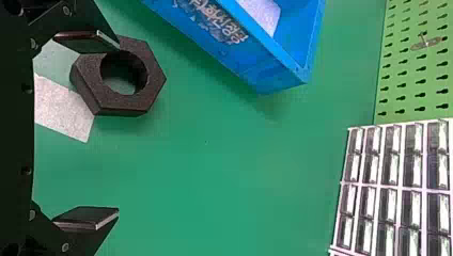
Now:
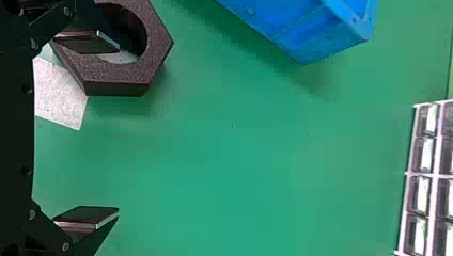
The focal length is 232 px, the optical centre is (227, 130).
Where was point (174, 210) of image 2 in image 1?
[157, 208]
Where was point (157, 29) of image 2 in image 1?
[154, 68]
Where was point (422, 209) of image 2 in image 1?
[350, 211]
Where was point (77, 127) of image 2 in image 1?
[84, 140]
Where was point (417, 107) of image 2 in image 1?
[350, 130]
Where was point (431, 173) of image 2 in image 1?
[357, 182]
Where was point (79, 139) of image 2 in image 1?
[86, 150]
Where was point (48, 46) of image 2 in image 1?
[66, 75]
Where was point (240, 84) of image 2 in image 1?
[213, 109]
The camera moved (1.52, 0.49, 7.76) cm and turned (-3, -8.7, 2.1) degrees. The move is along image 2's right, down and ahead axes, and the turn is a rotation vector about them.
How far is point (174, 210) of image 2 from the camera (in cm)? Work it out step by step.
In image 1: (157, 208)
Lens distortion: small
Corrected for the turn = (157, 208) rotated by (3, 8.7, -2.1) degrees = (197, 194)
Shift in x = 197 - 174 = 23 px
Pixels from centre = 197 - 227 = -30 px
Depth = (focal length × move right - pixels from centre × move ahead) / shift = (232 × 1.52 - (-30) × 7.76) / 23 = (352.64 - (-232.8)) / 23 = 585.44 / 23 = 25.5 cm
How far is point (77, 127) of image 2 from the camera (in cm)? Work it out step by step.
In image 1: (84, 140)
Lens distortion: small
Corrected for the turn = (84, 140) rotated by (3, 8.7, -2.1) degrees = (129, 132)
Shift in x = 129 - 77 = 52 px
Pixels from centre = 129 - 227 = -98 px
Depth = (focal length × move right - pixels from centre × move ahead) / shift = (232 × 1.52 - (-98) × 7.76) / 52 = (352.64 - (-760.48)) / 52 = 1113.12 / 52 = 21.4 cm
